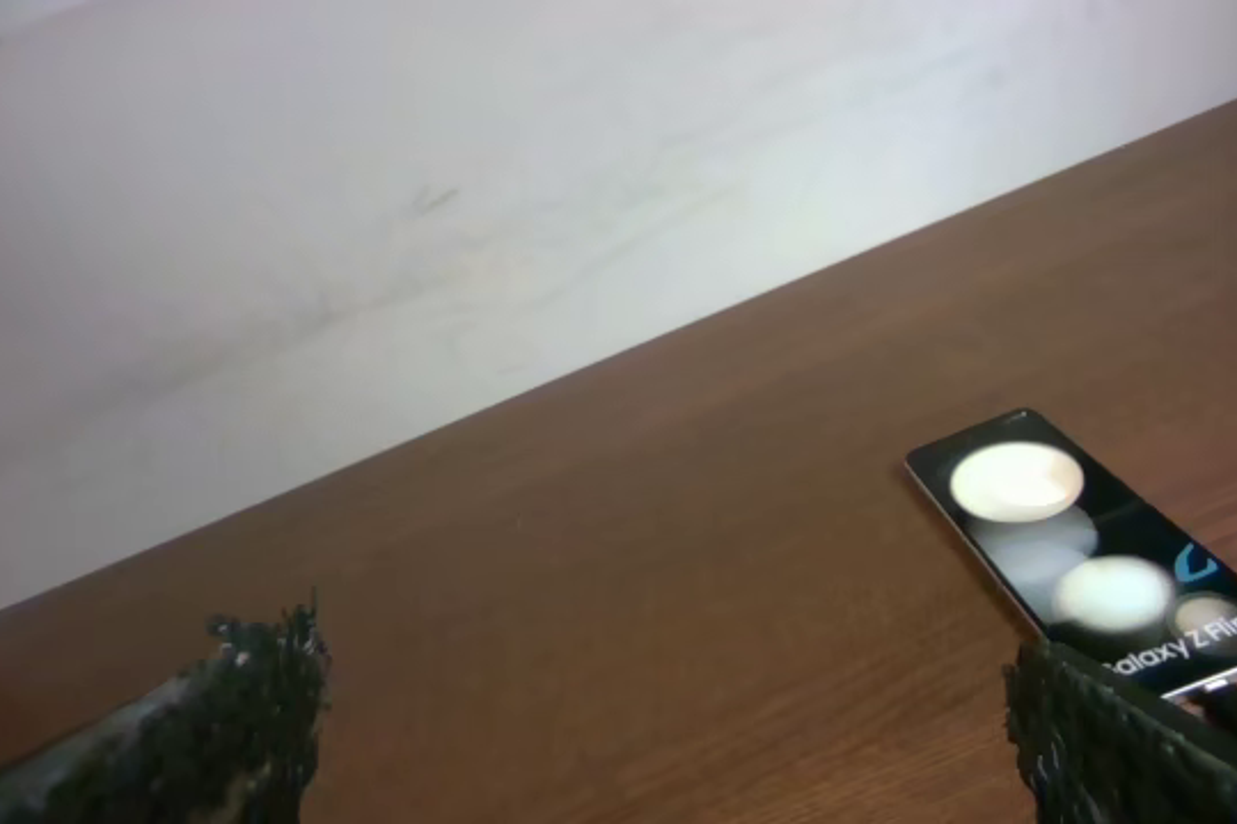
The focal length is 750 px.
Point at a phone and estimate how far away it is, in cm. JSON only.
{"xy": [1121, 587], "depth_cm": 27.7}
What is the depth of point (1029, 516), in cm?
32.1
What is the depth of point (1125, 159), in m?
0.615
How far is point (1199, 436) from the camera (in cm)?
33.5
